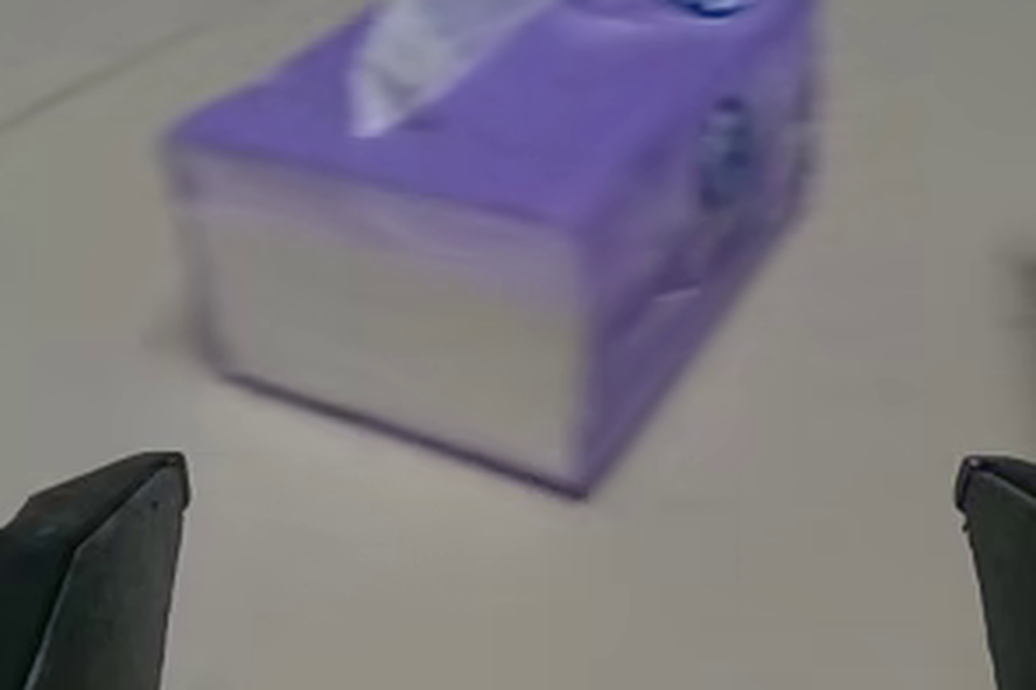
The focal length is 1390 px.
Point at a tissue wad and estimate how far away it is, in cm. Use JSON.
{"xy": [488, 278], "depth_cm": 25.7}
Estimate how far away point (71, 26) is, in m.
0.50
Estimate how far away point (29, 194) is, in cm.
40.6
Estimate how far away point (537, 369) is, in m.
0.26
